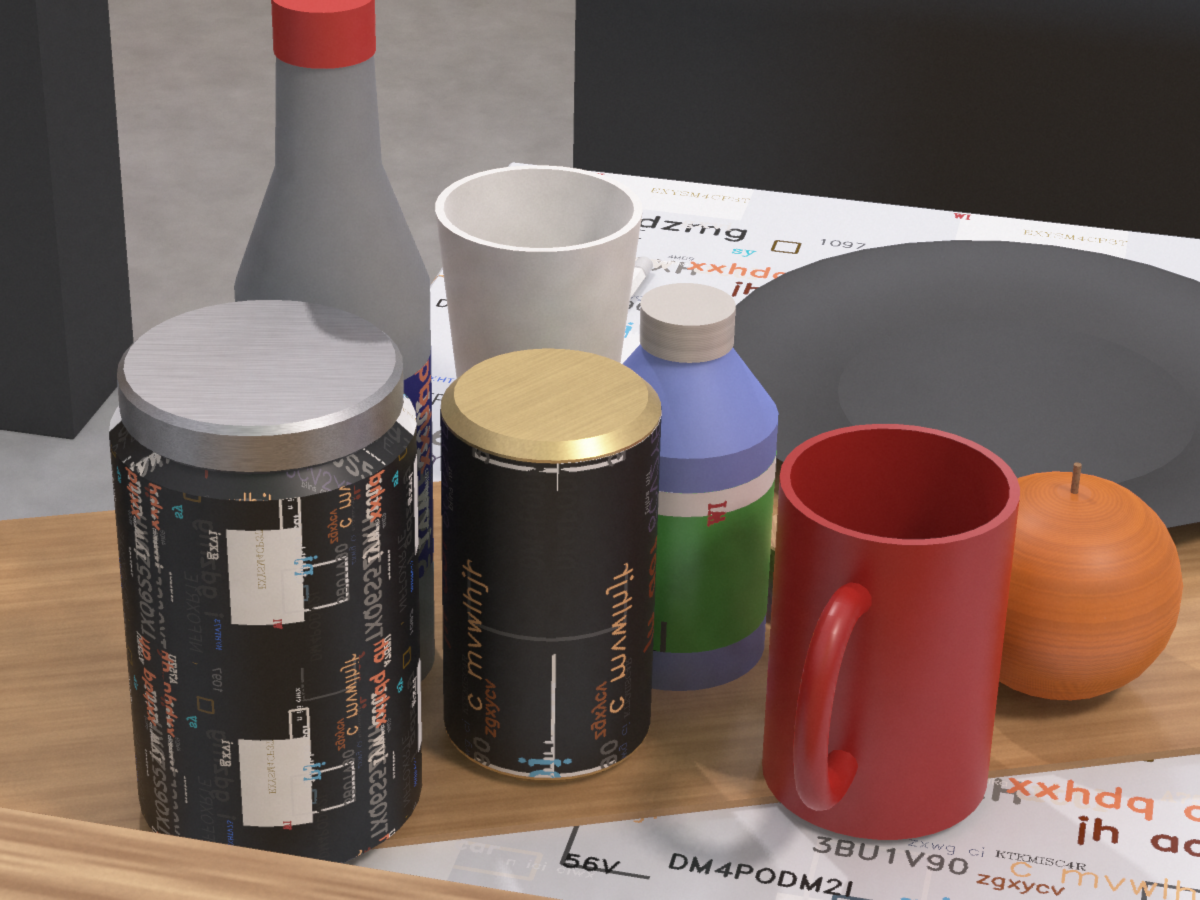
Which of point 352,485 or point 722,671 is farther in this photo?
point 722,671

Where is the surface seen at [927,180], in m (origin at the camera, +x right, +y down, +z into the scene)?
(0.172, -0.141, 1.401)

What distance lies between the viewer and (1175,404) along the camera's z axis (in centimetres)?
104.4

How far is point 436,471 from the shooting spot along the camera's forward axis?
3.286ft

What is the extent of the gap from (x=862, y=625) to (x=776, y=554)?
0.128ft

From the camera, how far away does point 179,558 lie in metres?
0.731

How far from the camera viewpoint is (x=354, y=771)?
77.2 cm

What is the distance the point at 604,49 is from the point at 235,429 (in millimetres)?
732

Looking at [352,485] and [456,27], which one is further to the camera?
[456,27]

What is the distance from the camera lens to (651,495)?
31.39 inches

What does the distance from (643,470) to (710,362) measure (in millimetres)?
63

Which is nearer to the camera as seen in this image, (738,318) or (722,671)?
(722,671)

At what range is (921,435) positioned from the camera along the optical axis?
815 mm

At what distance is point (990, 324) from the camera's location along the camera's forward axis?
1101mm

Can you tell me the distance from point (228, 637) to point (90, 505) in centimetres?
164.6

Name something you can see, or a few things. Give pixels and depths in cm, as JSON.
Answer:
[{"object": "jar", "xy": [270, 577], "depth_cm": 72.9}, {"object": "mug", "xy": [887, 628], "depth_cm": 77.1}]

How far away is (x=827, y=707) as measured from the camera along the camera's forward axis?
0.750 metres

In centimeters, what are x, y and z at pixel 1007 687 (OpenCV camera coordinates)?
(13.4, 7.8, 88.0)
